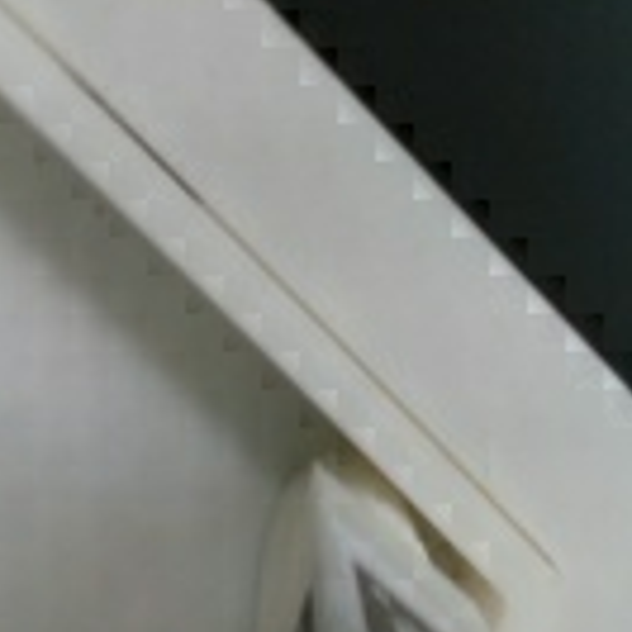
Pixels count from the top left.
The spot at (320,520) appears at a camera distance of 11 cm.
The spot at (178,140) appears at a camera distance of 12 cm.
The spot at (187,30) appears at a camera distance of 12 cm.
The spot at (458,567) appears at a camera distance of 13 cm.
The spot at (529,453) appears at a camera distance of 12 cm.
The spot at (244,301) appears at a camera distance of 12 cm.
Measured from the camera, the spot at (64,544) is 15 cm away.
